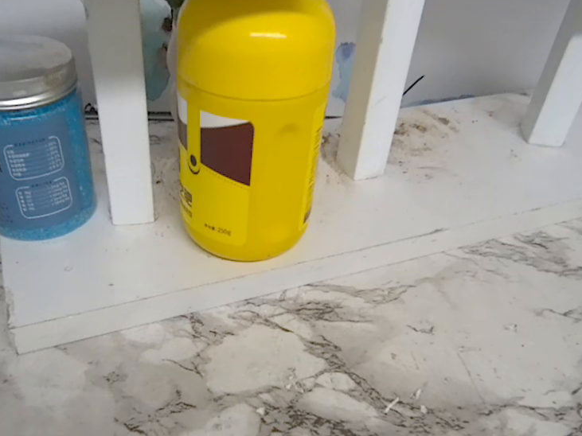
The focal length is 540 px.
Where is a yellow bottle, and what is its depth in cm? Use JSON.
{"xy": [255, 36], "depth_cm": 21.3}
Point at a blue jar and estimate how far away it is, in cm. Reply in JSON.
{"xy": [12, 76], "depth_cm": 24.7}
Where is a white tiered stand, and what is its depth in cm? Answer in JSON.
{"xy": [463, 183], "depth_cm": 35.0}
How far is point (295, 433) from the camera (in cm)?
23.0
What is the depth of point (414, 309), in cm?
28.5
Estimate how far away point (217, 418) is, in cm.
23.4
